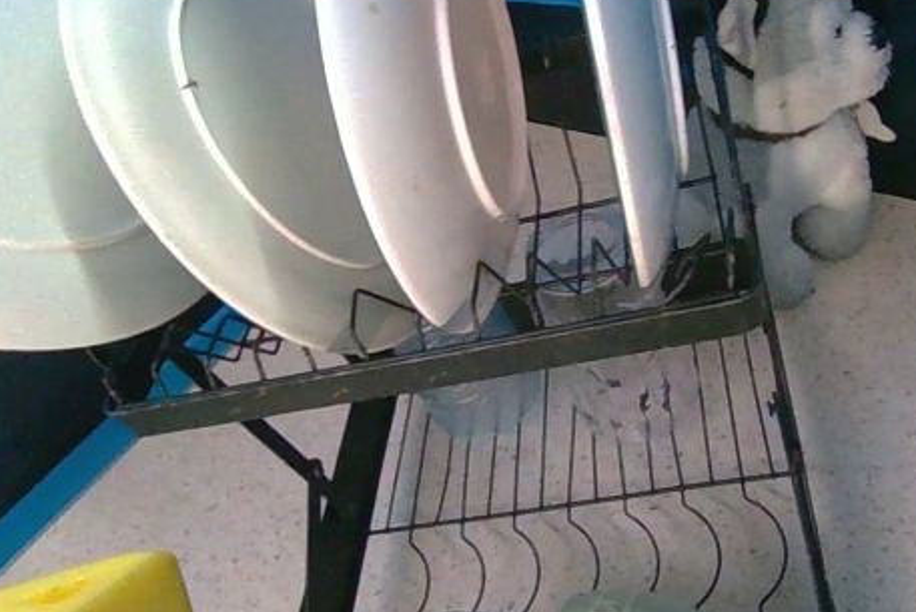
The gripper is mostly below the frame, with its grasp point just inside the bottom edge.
In the photo, the plate seen at [43, 261] is found to the left of the gripper.
Compared with the fingertips, the dish rack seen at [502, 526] sits off to the side by 0.041 metres left.
The forward offset of the plate seen at [43, 261] from the gripper's fingertips along the approach axis is 0.192 metres.
